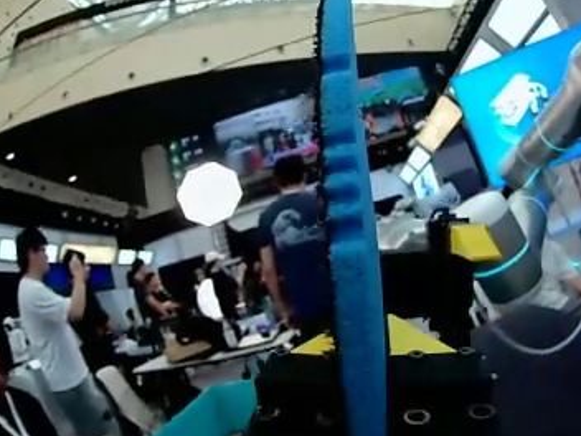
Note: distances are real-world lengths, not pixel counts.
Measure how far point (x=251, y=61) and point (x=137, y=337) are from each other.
Approx. 428 centimeters
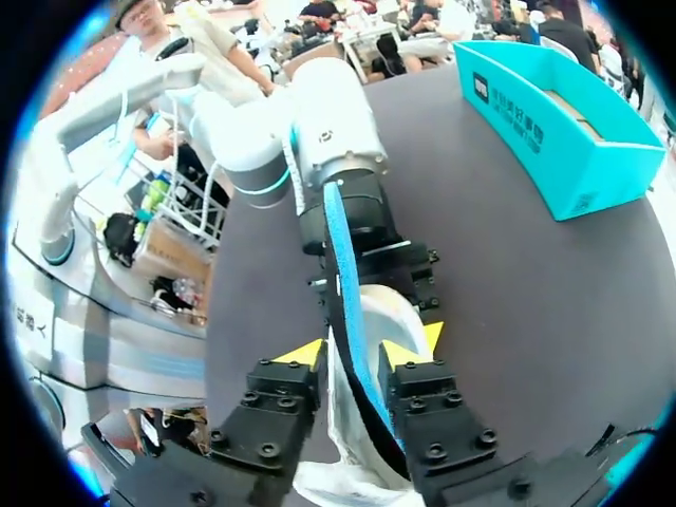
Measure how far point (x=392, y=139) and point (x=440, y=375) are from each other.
Approx. 41 centimeters
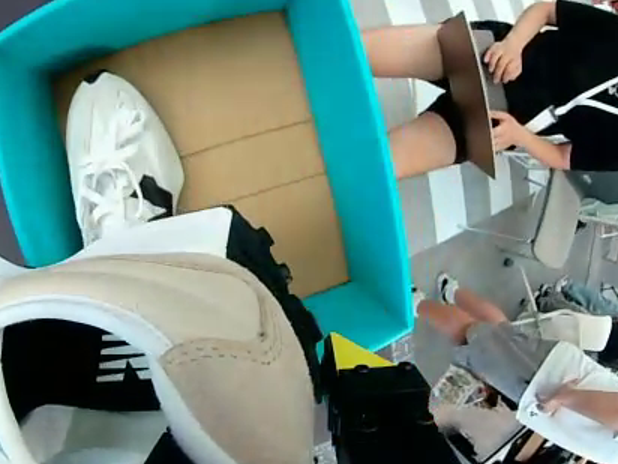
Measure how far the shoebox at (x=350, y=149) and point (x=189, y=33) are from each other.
Approx. 22 centimeters
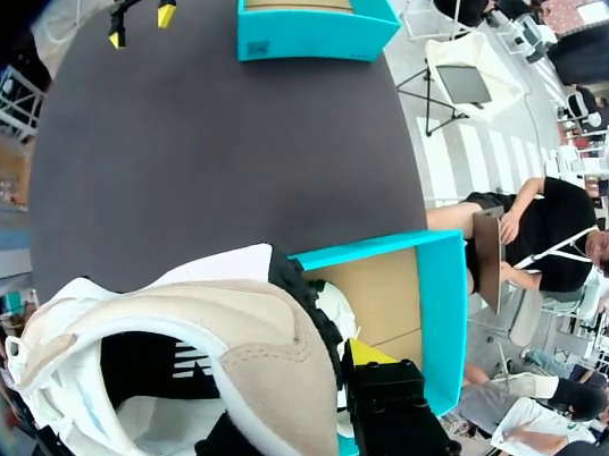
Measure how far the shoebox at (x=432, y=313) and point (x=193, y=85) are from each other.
Approx. 66 centimeters
